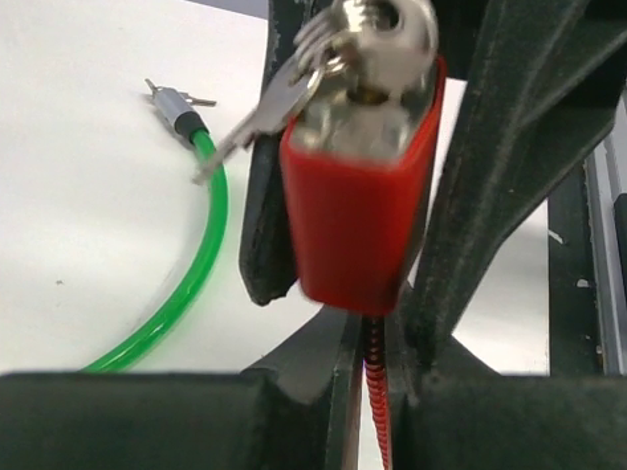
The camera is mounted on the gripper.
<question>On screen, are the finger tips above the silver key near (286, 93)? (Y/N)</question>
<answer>N</answer>
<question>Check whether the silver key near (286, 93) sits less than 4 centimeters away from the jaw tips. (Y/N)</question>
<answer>N</answer>
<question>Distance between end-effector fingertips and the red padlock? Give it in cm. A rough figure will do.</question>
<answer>About 9 centimeters</answer>
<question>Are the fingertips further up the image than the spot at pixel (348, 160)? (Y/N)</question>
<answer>N</answer>
